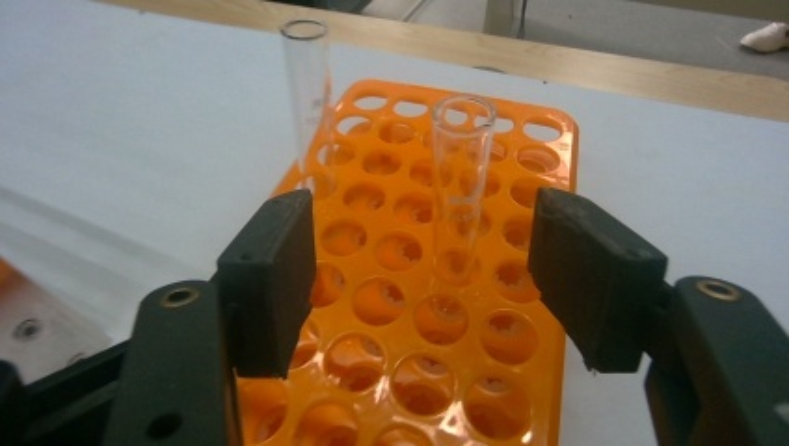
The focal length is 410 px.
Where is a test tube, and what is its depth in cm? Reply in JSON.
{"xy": [464, 114], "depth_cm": 10.1}
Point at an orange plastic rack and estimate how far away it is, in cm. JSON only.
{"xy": [425, 367], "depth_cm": 12.9}
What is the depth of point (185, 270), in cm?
20.9
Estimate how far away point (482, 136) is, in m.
0.098
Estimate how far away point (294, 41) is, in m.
0.127
